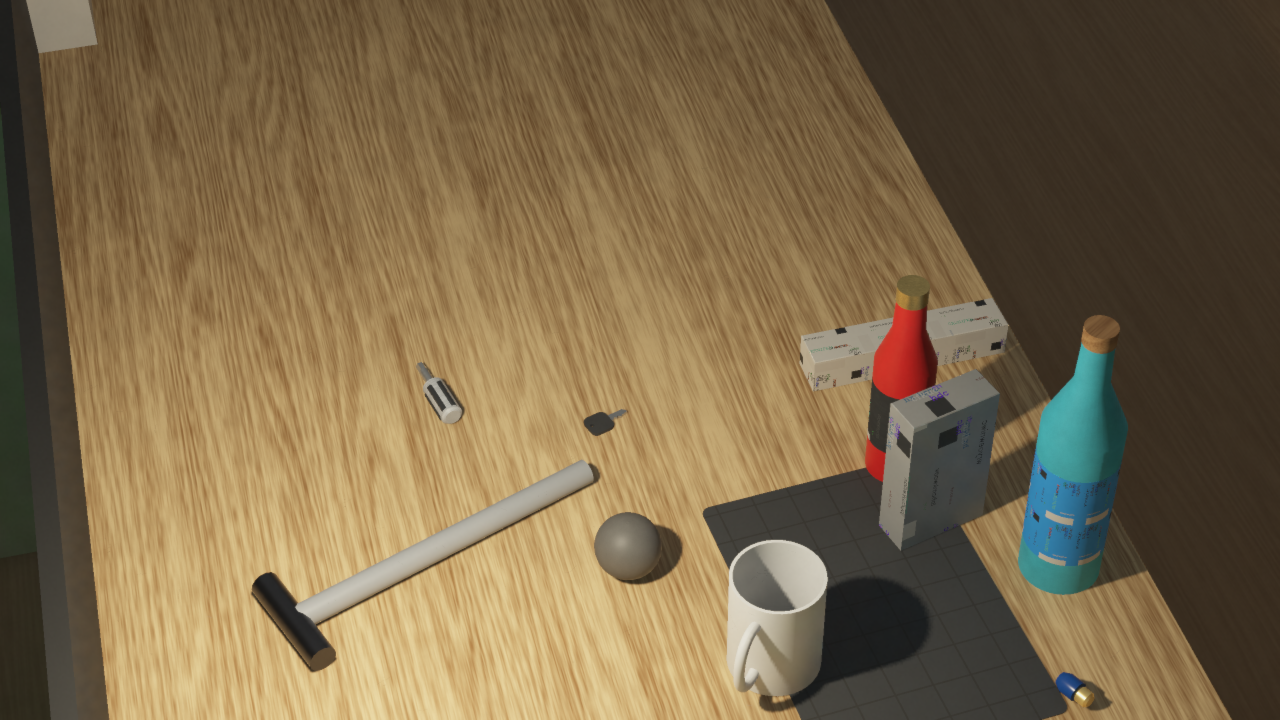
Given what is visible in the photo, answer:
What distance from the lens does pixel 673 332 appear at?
7.612 feet

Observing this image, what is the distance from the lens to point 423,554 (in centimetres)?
206.6

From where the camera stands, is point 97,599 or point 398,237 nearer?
point 97,599

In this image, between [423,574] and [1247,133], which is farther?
[1247,133]

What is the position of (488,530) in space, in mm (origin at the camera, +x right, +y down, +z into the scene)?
(-143, 161, 2098)

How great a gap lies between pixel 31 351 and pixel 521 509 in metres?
0.474

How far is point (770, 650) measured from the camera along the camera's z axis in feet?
6.322

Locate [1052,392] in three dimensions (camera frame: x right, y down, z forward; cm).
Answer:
(64.8, 5.1, 348.3)

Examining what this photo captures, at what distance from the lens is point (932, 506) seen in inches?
81.62

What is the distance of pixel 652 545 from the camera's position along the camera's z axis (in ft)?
6.687

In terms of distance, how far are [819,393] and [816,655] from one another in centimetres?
37.0

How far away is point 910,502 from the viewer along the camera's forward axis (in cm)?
205.1

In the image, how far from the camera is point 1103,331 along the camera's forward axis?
6.140 feet

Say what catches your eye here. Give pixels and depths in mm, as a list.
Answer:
- hammer (403, 564): 2057 mm

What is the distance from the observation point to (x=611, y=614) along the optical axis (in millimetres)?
2041

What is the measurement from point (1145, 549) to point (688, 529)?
1.326 metres

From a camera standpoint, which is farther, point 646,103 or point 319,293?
point 646,103

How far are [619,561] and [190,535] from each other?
41.9cm
